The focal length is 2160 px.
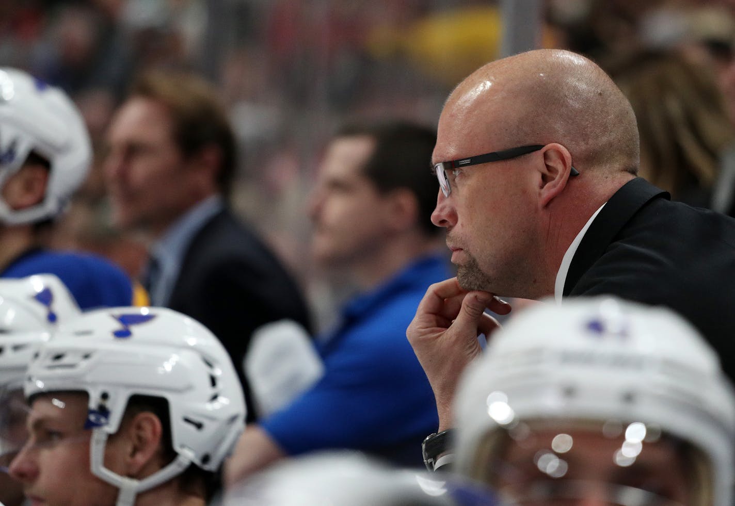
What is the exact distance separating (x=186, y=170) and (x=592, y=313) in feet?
21.7

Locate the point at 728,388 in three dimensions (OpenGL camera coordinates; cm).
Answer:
(48, -18, -287)

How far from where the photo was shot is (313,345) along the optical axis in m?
8.81

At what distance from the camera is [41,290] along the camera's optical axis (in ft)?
18.6

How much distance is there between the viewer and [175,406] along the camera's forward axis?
4.67 m

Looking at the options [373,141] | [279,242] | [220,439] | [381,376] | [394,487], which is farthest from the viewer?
[279,242]

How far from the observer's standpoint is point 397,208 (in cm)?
842

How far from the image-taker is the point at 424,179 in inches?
333

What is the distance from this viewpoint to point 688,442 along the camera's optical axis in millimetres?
2645

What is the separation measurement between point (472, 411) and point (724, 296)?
1529 millimetres

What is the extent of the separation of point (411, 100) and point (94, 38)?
4.96 metres

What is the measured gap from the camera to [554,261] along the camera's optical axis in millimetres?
4844

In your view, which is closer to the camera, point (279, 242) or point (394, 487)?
point (394, 487)

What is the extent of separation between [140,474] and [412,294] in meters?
3.14

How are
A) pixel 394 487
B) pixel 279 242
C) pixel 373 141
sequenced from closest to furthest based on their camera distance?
pixel 394 487, pixel 373 141, pixel 279 242

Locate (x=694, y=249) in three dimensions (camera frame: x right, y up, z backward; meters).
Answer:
(0.67, 0.01, -4.38)

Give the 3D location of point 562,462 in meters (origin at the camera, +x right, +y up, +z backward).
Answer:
(0.24, -0.26, -2.65)

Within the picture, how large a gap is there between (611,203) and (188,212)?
4736mm

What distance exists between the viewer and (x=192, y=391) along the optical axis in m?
4.73

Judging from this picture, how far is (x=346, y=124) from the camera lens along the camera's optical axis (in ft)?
31.1

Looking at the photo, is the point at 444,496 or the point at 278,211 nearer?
the point at 444,496

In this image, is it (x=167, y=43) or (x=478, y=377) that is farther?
(x=167, y=43)

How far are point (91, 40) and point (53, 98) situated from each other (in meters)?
9.10
